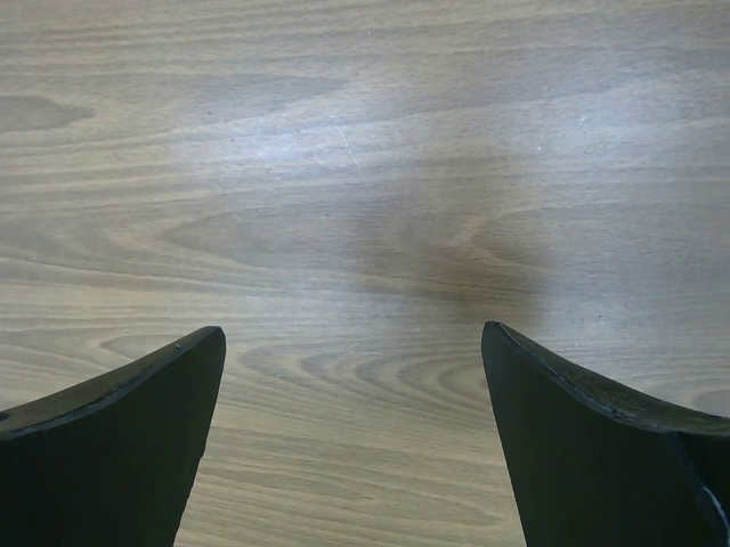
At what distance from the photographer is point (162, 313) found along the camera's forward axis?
0.247 m

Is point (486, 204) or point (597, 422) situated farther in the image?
point (486, 204)

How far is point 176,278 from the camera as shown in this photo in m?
0.239

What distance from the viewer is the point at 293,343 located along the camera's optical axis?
231mm

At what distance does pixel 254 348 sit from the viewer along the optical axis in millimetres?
237

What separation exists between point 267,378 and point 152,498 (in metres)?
0.141

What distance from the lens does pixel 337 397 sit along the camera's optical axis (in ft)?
0.762

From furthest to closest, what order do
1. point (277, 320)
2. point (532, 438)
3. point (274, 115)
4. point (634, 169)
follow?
point (277, 320) > point (274, 115) > point (634, 169) > point (532, 438)

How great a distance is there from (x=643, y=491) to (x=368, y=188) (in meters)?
0.162

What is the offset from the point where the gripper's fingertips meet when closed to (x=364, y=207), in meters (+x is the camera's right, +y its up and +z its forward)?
(0.004, 0.051, 0.057)

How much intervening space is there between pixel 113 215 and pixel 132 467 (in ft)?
0.613

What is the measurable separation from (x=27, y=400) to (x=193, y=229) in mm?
177

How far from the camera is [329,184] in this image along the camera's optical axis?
8.18 inches

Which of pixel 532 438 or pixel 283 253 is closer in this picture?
pixel 532 438

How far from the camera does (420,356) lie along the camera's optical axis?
216 millimetres

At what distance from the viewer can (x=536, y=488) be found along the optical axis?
0.102 metres

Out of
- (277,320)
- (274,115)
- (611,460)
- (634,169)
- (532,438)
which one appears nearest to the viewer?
(611,460)

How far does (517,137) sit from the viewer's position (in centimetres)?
18.4

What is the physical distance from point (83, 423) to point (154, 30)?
203 millimetres

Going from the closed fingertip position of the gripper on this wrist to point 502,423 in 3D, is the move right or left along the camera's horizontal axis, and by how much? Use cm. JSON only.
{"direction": "right", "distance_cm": 4.4}

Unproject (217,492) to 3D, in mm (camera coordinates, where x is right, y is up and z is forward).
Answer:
(-90, -129, 267)

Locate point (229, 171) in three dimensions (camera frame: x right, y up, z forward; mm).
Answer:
(-66, 51, 218)

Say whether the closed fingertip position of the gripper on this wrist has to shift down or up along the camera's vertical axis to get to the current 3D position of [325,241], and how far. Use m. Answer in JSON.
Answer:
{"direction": "up", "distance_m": 0.036}

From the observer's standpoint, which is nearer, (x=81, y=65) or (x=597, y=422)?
(x=597, y=422)

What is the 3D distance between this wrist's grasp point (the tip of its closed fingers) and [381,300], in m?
0.067

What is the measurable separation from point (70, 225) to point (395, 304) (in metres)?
0.186

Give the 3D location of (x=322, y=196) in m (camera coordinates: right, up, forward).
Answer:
(-0.021, 0.037, 0.210)
